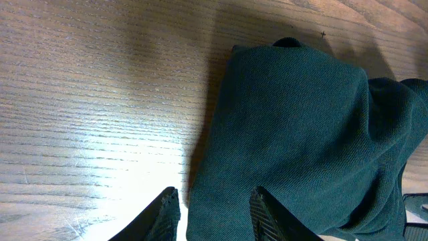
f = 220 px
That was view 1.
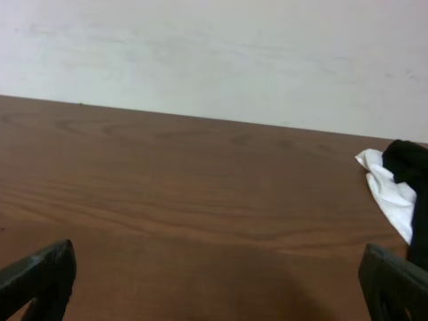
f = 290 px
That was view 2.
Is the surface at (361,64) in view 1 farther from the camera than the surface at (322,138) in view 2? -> no
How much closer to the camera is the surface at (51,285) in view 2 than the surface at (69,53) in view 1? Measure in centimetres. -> 5.8 cm
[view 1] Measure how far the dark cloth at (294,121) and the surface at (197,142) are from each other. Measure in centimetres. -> 8.2 cm
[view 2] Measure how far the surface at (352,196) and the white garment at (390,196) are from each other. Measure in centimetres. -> 5.1 cm
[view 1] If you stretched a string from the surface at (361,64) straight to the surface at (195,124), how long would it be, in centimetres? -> 17.7 cm
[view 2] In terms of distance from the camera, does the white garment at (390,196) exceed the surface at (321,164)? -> no
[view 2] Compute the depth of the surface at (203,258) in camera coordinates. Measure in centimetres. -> 30.1 cm
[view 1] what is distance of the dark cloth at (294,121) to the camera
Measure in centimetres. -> 13.6 cm
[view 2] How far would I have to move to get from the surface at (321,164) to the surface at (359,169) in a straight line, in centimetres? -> 6.3 cm
